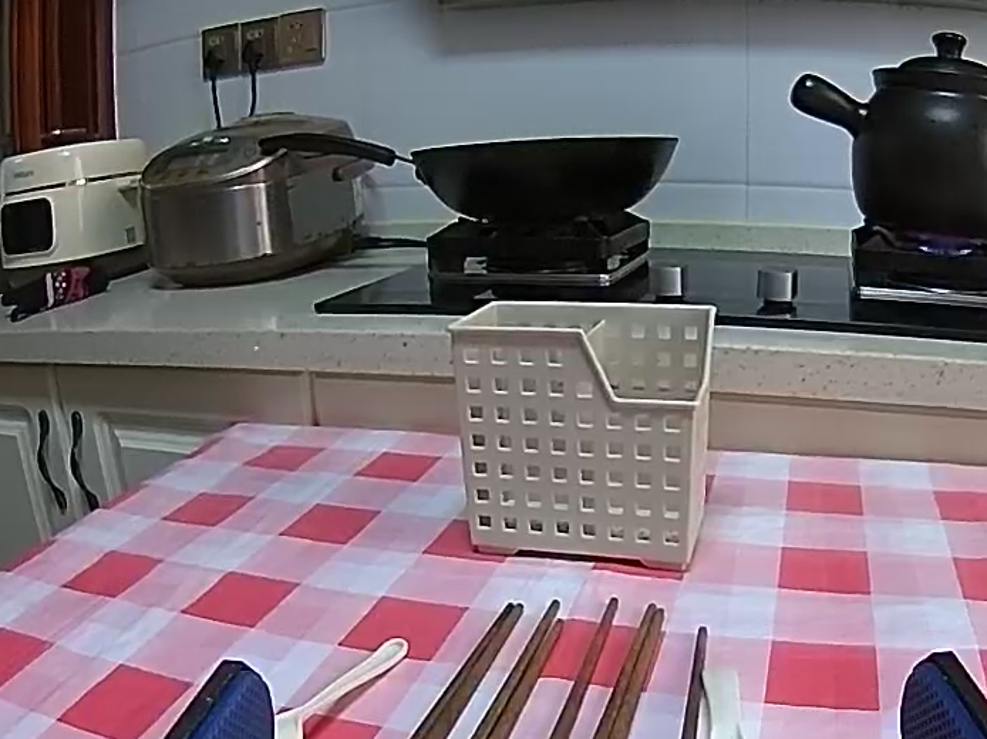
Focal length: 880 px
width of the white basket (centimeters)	14.8
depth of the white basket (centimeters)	50.4
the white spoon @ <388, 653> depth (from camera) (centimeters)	44.0
